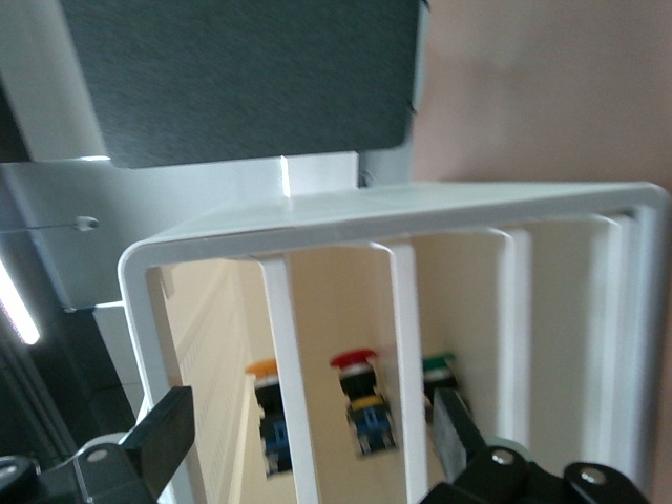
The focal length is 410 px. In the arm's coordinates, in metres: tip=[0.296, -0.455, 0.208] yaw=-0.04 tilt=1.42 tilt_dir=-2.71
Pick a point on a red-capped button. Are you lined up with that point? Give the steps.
Red-capped button: at (358, 356)
Spot straight below the gripper: right of the image
Gap right in the image ≈ -0.122 m
Gap up in the image ≈ -0.102 m
Image right, in the arm's axes = (cos(yaw), sin(yaw)) = (cos(-0.04), sin(-0.04)) = (0.999, -0.040)
Image up, in the arm's axes = (-sin(yaw), cos(yaw)) = (0.040, 0.999)
Move = gap right × image right + gap up × image up = -0.122 × (0.999, -0.040) + (-0.102) × (0.040, 0.999) = (-0.126, -0.097) m
Target = tip + move = (0.296, -0.455) + (-0.126, -0.097) = (0.170, -0.552) m
Distance to move = √((-0.126)² + (-0.097)²) = 0.159 m
Lined up (within 0.02 m)? 0.159 ≥ 0.02, so no
